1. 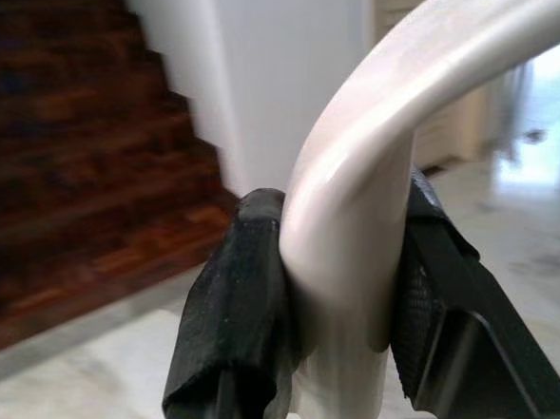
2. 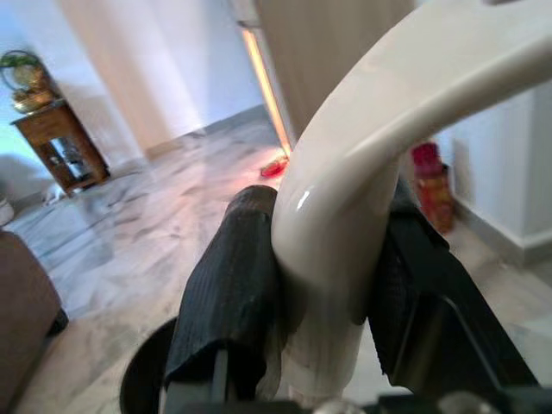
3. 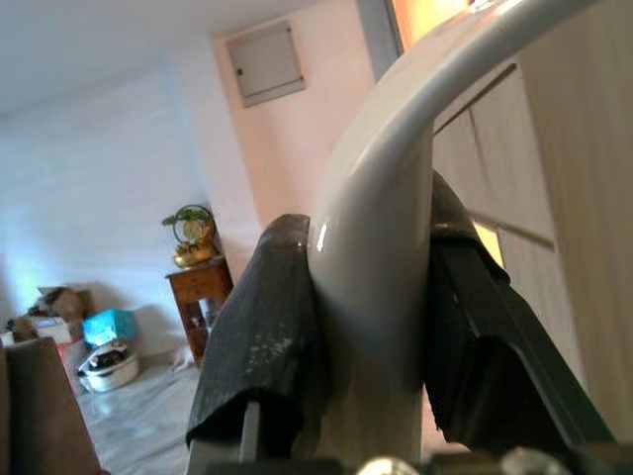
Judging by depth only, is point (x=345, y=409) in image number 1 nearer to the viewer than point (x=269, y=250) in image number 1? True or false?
false
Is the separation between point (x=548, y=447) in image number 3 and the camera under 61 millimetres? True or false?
false
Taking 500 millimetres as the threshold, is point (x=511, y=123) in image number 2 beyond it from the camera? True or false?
true
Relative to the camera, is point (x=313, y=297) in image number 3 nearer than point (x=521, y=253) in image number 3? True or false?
true
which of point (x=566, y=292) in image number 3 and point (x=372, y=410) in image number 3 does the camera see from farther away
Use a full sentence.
Depth comparison of point (x=566, y=292) in image number 3 and point (x=372, y=410) in image number 3: the farther is point (x=566, y=292) in image number 3.
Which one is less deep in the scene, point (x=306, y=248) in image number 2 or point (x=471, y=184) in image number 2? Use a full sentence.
Looking at point (x=306, y=248) in image number 2 and point (x=471, y=184) in image number 2, the camera sits closer to point (x=306, y=248) in image number 2.
